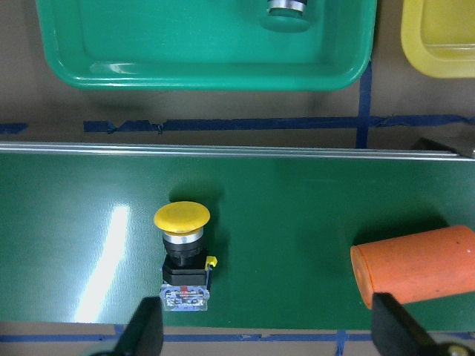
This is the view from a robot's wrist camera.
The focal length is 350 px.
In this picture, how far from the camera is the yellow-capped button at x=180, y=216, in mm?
238 mm

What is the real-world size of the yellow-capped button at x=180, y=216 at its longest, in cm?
3.8 cm

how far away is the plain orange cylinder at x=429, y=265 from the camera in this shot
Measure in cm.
23.2 cm

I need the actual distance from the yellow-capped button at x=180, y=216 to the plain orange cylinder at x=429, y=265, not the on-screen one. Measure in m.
0.172 m

